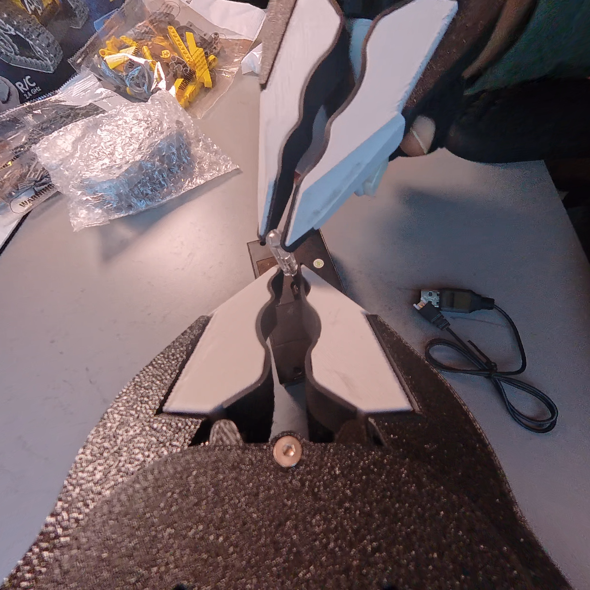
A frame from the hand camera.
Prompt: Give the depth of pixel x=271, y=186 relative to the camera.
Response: roughly 10.6 cm

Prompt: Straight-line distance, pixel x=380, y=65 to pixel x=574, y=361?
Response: roughly 20.7 cm

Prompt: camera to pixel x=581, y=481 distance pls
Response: roughly 13.3 cm

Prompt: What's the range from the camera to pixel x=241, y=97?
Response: roughly 31.1 cm

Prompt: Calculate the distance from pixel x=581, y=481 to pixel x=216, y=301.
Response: roughly 24.3 cm

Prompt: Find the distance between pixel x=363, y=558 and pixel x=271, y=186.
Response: roughly 11.2 cm

